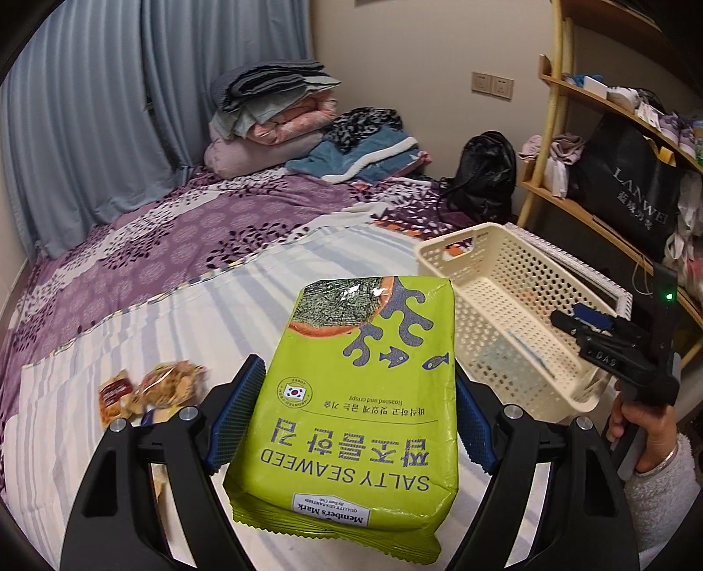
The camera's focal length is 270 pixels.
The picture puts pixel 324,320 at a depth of 119mm.
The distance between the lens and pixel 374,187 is 975mm.
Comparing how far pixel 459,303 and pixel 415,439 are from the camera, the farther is pixel 459,303.
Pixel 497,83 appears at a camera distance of 659mm.
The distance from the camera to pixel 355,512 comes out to 61mm.
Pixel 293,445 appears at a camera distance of 81mm.
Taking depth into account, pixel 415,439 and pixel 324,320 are 64mm apart.
